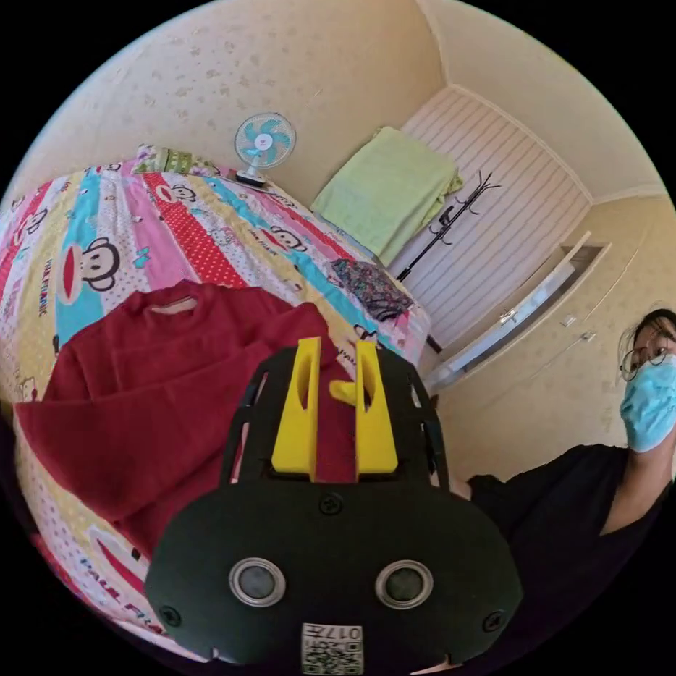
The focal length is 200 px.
The Euclidean distance from the green towel near (385, 187) to the dark patterned cloth near (370, 285) measures one hundred eighty-eight centimetres.
For the green towel near (385, 187) versus pixel (303, 163), the deeper object is the green towel near (385, 187).
From the viewpoint of this photo, pixel (434, 263) is two hundred fifty-eight centimetres away.
